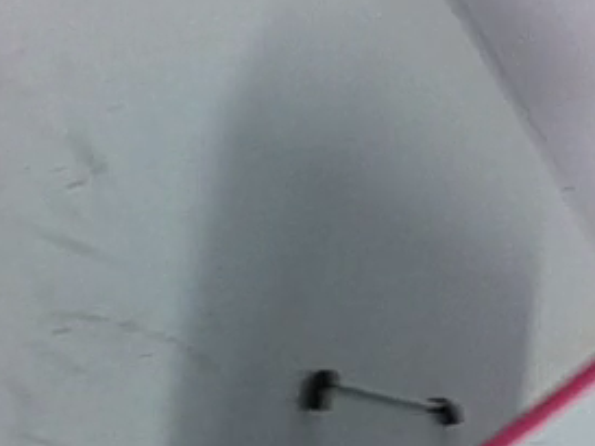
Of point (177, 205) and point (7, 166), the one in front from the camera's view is point (7, 166).
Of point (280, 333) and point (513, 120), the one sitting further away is point (513, 120).
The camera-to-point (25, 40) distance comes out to 12.1 inches.
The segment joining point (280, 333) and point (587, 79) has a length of 17.8 inches.
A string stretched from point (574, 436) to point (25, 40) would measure 10.9 inches.
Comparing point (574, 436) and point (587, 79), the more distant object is point (587, 79).
